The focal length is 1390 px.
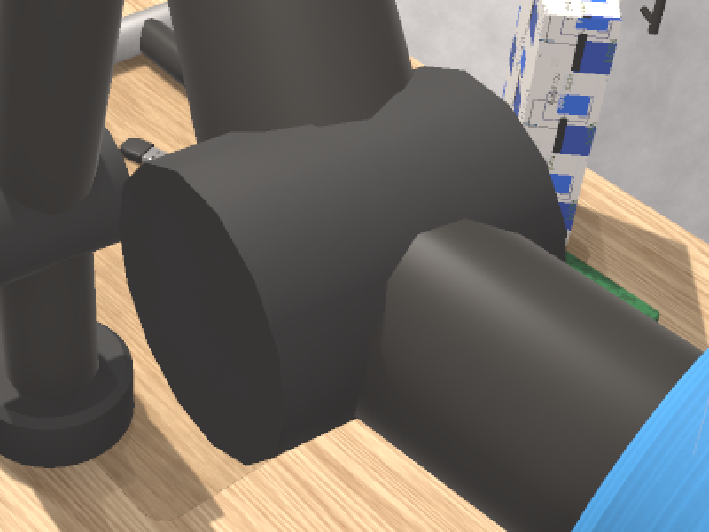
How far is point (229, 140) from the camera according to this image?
25.2 centimetres

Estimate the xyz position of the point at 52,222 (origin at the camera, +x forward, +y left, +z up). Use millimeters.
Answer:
(569, 125, 18)

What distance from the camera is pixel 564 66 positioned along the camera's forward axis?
27.23 inches

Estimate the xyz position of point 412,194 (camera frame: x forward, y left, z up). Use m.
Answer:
(0.246, -0.010, 0.013)

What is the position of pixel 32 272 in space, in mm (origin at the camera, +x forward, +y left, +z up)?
(585, 137, -3)

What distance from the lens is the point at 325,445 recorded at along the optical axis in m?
0.685

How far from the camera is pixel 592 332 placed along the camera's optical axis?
23.3 cm

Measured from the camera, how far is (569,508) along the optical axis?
0.743 feet

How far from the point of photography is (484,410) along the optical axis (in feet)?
0.761

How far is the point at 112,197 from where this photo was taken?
58.2 centimetres

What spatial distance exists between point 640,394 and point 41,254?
1.283 ft

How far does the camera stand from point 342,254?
23.6 cm

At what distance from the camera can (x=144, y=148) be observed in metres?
0.839
